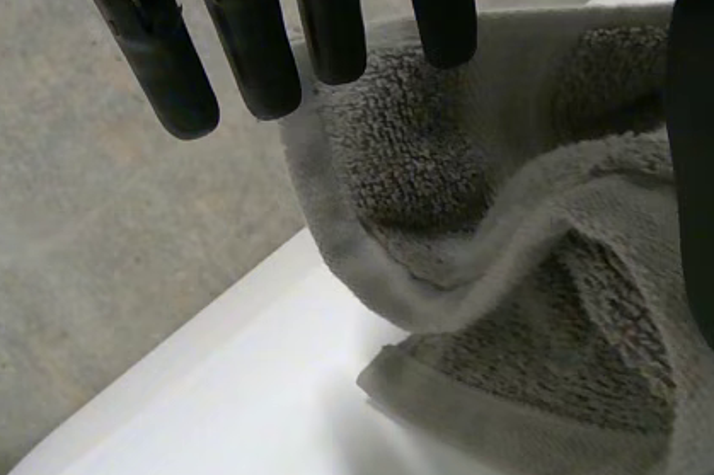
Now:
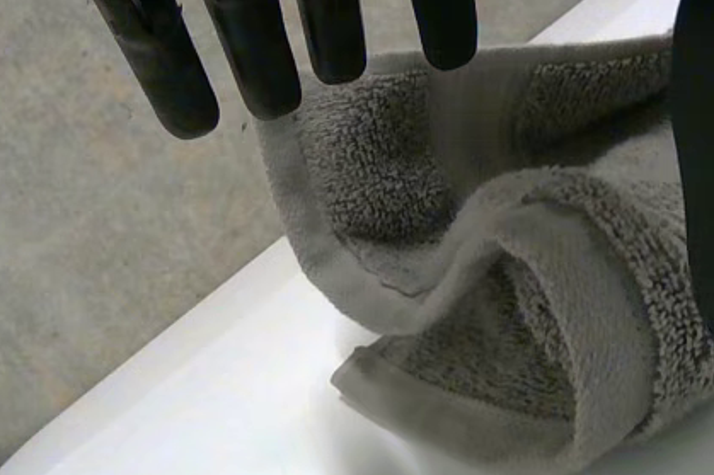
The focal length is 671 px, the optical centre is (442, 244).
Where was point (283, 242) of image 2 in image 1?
[302, 235]
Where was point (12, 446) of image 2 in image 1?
[22, 450]
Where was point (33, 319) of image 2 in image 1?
[42, 318]
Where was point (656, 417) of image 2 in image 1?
out of view
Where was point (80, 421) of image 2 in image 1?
[90, 424]
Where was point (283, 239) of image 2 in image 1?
[302, 231]
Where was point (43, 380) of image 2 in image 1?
[53, 381]
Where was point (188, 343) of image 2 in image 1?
[201, 342]
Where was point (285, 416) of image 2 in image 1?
[305, 421]
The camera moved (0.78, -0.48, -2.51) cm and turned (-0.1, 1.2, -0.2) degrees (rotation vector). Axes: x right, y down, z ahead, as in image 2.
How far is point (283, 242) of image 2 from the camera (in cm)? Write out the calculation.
In image 1: (302, 235)
Lens distortion: small
Without the rotation = (302, 235) rotated by (0.1, -1.2, 0.2) degrees = (287, 233)
Shift in y = 233 - 242 = -9 px, too small to triangulate
Estimated depth ~ 59.2 cm
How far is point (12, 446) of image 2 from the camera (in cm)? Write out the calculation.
In image 1: (22, 450)
Lens distortion: small
Without the rotation = (22, 450) rotated by (0.1, -1.2, 0.2) degrees = (2, 450)
Shift in x = 2 - 12 = -10 px
Pixels from centre = 2 - 442 = -440 px
Depth = (focal length * move right - pixels from centre * move ahead) / shift = (671 * 0.78 - (-440) * (-2.51)) / (-10) = (523.38 - 1104.4) / (-10) = -581.02 / (-10) = 58.1 cm
